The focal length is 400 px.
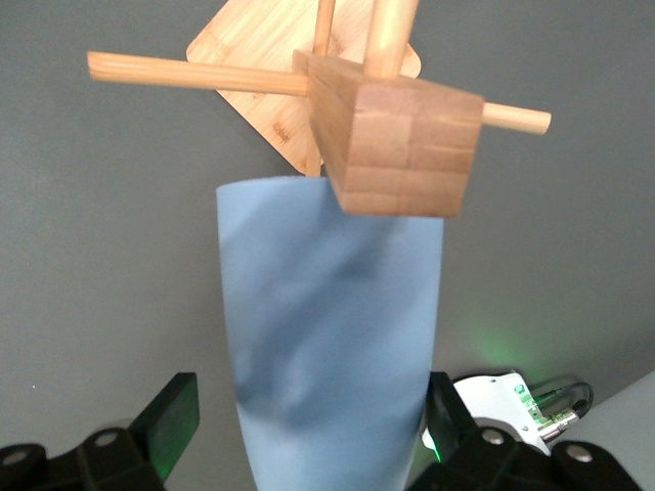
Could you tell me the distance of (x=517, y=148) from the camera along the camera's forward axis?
1.440 ft

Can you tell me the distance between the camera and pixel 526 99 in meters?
0.415

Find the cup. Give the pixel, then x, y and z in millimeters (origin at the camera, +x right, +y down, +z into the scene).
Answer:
(328,348), at (-1, 31, 121)

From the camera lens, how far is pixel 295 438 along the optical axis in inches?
5.13

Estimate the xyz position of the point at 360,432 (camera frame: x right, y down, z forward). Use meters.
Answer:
(0.010, 0.060, 0.129)

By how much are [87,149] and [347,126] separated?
39.4 cm

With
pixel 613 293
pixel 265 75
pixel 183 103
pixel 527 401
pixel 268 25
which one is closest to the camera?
pixel 265 75

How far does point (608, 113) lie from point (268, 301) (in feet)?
1.575

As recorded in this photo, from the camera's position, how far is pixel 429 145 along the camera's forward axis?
77mm

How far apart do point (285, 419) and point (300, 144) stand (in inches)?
12.33

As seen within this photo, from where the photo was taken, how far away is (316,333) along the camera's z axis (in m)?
0.120

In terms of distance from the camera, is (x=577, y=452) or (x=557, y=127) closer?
(x=577, y=452)

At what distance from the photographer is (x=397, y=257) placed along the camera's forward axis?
114 millimetres

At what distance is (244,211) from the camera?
0.386ft

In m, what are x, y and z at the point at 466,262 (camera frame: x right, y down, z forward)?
(0.171, 0.019, 0.499)

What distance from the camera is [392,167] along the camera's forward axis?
79 mm

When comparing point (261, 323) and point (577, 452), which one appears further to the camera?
point (261, 323)

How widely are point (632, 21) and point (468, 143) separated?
1.529 ft
